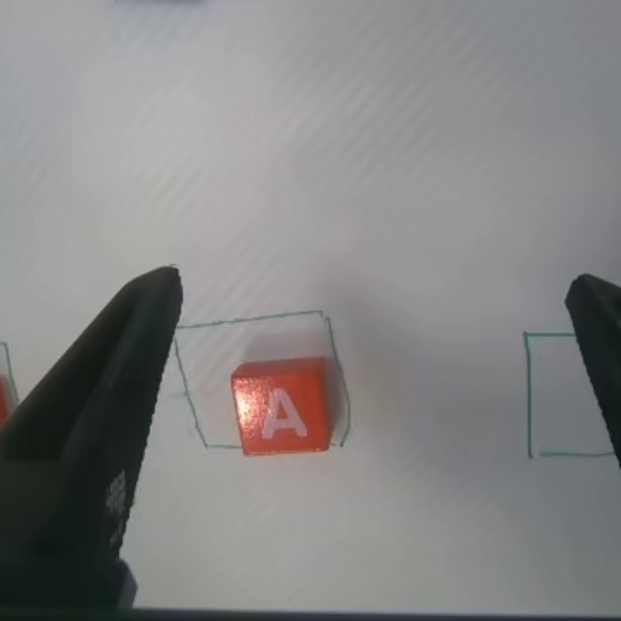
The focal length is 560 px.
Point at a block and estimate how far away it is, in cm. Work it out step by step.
Location: (278, 387)
Opposite edges: (278, 361), (285, 452)
Size in pixels = sqrt((285 - 278)^2 + (452 - 361)^2) = 91 px
Physical size: about 3.1 cm
Distance from the camera = focal length * physical size / size in pixels = 560 * 3.1 / 91 = 19.1 cm
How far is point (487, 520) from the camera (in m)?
0.20
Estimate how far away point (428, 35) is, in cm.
17.1
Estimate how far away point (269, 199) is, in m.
0.19
